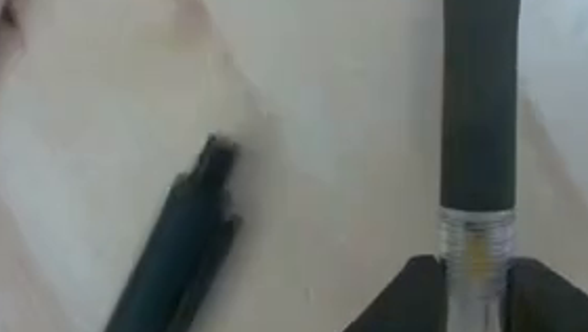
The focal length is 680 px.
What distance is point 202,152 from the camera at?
12.9 centimeters.
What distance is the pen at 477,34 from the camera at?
10.2 centimeters.
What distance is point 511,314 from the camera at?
8.8 centimeters.
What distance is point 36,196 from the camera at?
13.9 centimeters.
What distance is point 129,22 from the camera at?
13.4 centimeters.
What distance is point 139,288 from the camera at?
12.8 centimeters.
